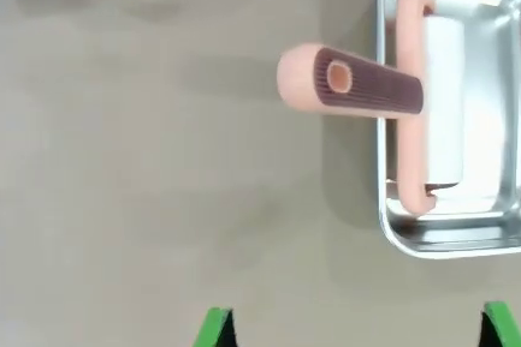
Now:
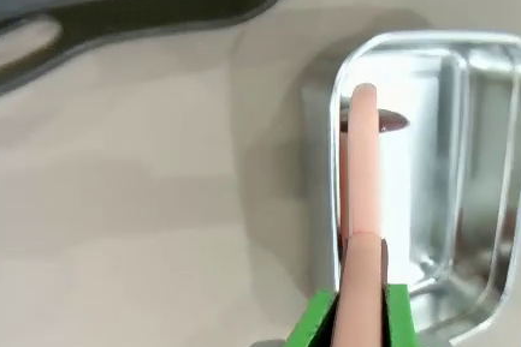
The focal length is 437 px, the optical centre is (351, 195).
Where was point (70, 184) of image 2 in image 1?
[195, 56]
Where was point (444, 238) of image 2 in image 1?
[513, 179]
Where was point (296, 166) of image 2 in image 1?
hidden
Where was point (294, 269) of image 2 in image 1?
[362, 166]
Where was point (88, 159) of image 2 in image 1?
[212, 40]
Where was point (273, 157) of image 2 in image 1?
hidden
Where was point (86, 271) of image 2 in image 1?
[189, 127]
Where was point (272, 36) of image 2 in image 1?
out of view
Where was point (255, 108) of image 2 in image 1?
[340, 22]
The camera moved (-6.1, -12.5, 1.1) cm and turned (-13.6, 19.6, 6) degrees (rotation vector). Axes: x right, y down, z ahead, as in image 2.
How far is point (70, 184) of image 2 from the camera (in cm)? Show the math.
Match in image 1: (195, 56)
Lens distortion: too large to triangulate
Depth ≈ 17.7 cm
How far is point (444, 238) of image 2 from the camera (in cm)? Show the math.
Match in image 1: (513, 179)
Lens distortion: too large to triangulate
Depth ≈ 30.2 cm
